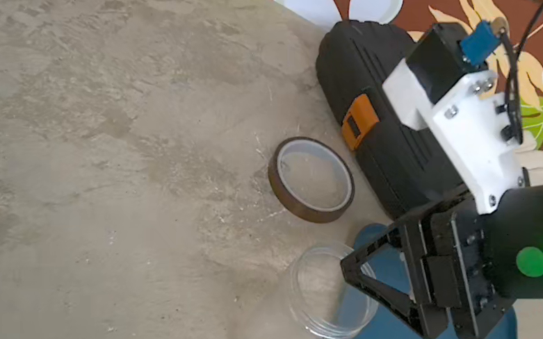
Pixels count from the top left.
Is pixel (137, 52) less than 31 centimeters away from where the picture was taken?
Nope.
Estimate how far pixel (465, 167) lies from pixel (155, 304) in the physical scene. Give it in cm.
I'd say 25.8 centimeters.
distance camera pixel (254, 267)
Give it in cm.
That's 42.5 centimeters.
I'd like the distance from the camera to pixel (155, 304). Give it in cm.
Roughly 38.0 centimeters.
Let me know the depth of pixel (53, 167). Give it in cm.
Roughly 42.2 centimeters.
camera to pixel (484, 285) distance pls
Give it in cm.
Around 21.8 centimeters.
Tell me the distance from the camera to pixel (465, 167). Give it in cm.
About 23.2 centimeters from the camera.
Can you tell if pixel (462, 89) is more than 17 centimeters away from the camera?
Yep.
